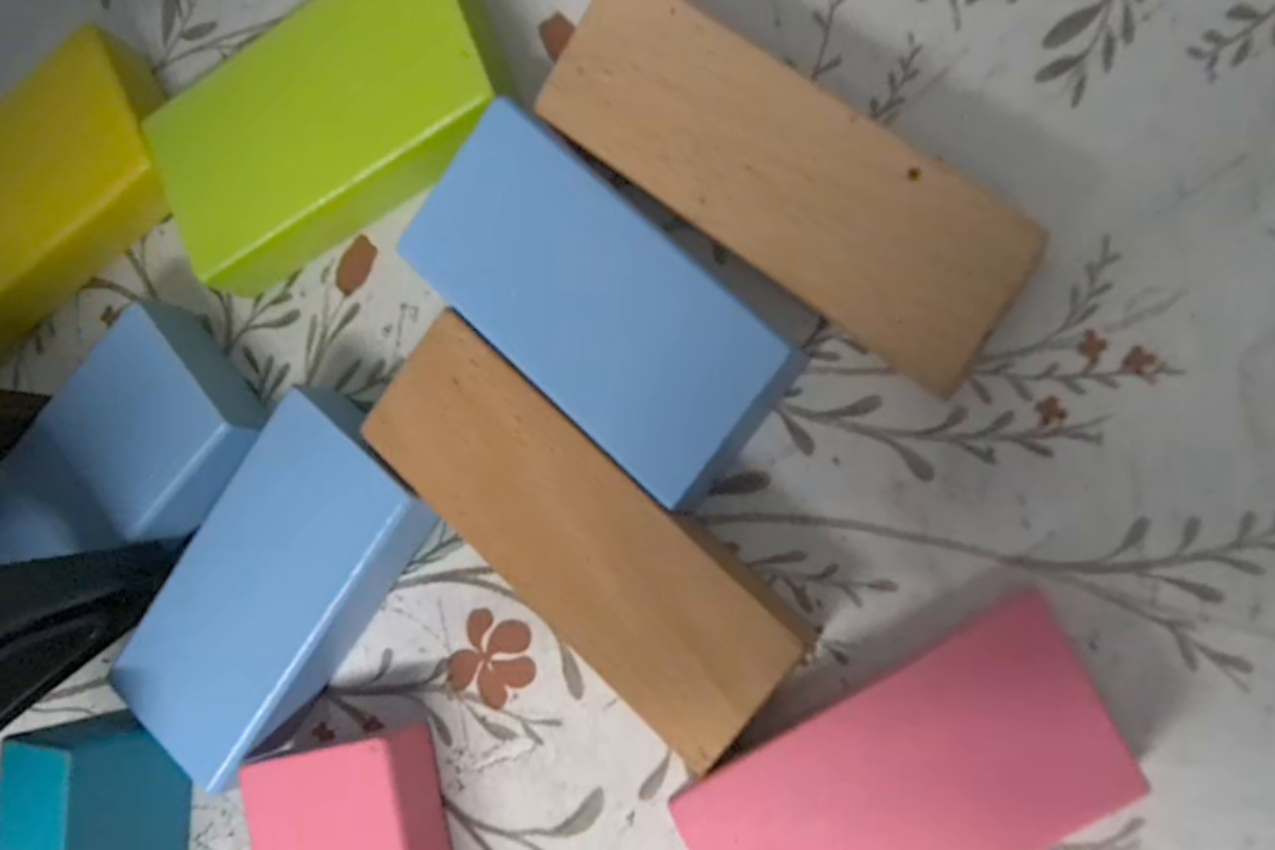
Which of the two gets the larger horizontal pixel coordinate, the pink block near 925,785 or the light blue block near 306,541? The pink block.
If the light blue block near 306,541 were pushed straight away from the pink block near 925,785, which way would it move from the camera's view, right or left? Left.
